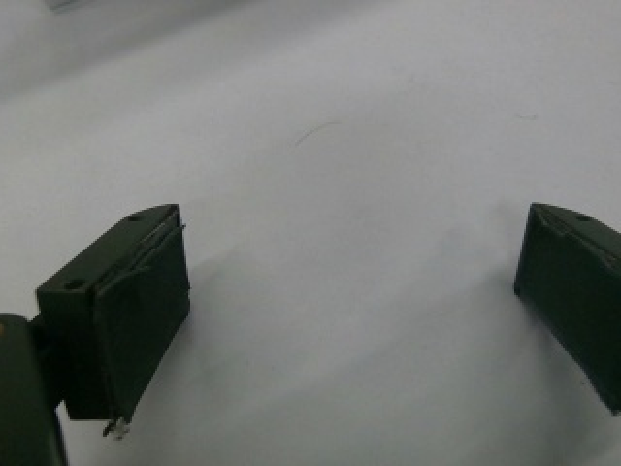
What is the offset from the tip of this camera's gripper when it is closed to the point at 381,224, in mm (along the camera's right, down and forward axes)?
(5, -4, 2)

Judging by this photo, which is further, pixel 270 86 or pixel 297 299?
pixel 270 86

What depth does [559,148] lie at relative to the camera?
119mm

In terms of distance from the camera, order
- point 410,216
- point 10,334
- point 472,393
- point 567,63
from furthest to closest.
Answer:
1. point 567,63
2. point 410,216
3. point 472,393
4. point 10,334

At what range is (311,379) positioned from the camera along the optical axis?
9.7 cm

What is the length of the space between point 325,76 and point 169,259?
83 millimetres

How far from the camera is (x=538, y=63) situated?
13.5cm

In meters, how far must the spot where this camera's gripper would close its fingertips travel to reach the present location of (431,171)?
0.030

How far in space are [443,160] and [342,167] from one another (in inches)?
1.15

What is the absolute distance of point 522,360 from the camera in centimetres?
9.5

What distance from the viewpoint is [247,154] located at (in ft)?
0.417

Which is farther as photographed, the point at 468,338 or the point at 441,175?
the point at 441,175

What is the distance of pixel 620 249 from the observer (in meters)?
0.071

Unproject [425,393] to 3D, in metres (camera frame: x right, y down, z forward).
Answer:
(0.026, 0.036, 0.094)

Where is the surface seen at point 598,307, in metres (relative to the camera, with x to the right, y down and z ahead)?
(0.050, 0.013, 0.071)

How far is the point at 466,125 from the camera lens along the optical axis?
0.126 m

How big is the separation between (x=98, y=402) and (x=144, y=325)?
1.5 centimetres

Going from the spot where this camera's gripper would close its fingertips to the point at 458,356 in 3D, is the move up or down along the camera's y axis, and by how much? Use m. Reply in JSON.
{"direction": "down", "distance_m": 0.027}

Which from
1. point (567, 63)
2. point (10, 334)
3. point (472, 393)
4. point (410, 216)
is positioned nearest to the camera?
point (10, 334)

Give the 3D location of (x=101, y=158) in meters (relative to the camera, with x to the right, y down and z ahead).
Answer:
(-0.064, -0.023, 0.131)

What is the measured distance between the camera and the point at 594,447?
0.283 feet

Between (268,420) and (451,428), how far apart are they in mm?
40

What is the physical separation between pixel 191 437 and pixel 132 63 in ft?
0.403

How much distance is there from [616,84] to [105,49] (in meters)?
0.172

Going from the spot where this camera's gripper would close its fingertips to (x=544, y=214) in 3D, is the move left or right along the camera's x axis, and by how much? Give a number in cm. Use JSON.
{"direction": "right", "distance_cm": 3.4}

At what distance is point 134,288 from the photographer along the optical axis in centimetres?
7.4
